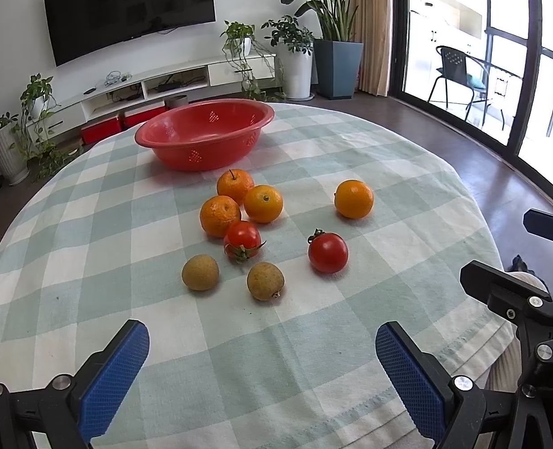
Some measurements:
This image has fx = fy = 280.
[request] distance from camera to the green-checked cloth near 226,361?
[reply] 160 millimetres.
[request] need distance the point at 349,45 to the red perforated bowl near 206,131
[reply] 2101 millimetres.
[request] Work out how far the red perforated bowl near 206,131 is from the camera's viewpoint.
[reply] 435 millimetres.
[request] Estimate the extra distance from the camera to the point at 365,82 compared with the point at 320,365.
[reply] 2194 millimetres.
[request] Estimate how far from the lens the point at 331,53 is.
[reply] 1915 millimetres.
